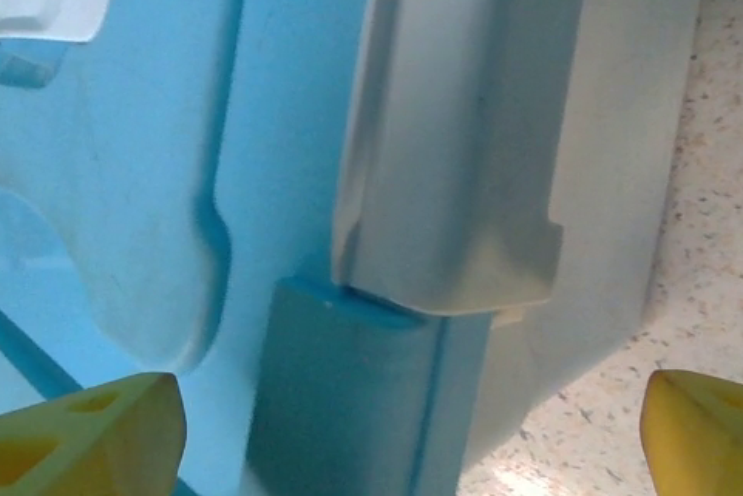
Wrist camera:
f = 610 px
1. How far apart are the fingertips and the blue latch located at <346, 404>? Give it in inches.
0.6 inches
